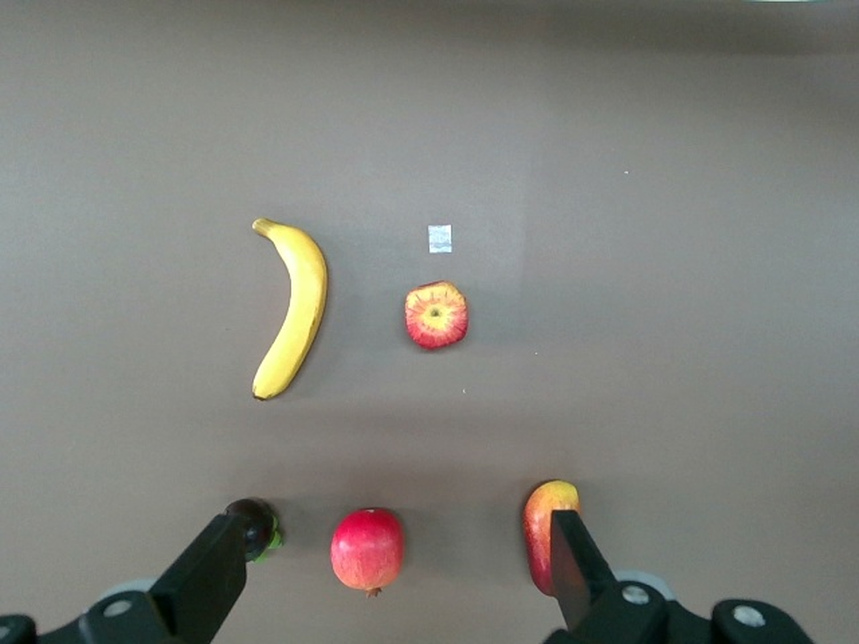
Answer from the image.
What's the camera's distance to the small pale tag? Roughly 56.5 cm.
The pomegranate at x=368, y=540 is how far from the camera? That's 51.6 cm.
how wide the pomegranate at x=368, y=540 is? Around 7.3 cm across.
